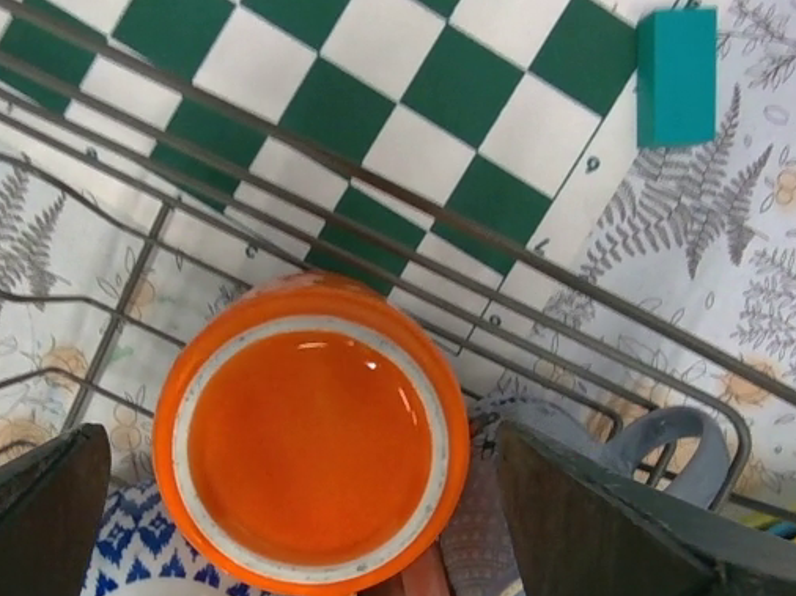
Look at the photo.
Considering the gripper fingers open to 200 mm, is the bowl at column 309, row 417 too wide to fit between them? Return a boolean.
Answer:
False
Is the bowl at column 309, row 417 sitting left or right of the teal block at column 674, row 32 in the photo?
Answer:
Left
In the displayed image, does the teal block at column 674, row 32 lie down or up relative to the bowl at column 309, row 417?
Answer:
Up
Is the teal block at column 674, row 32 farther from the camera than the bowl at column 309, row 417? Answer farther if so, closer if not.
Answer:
Farther
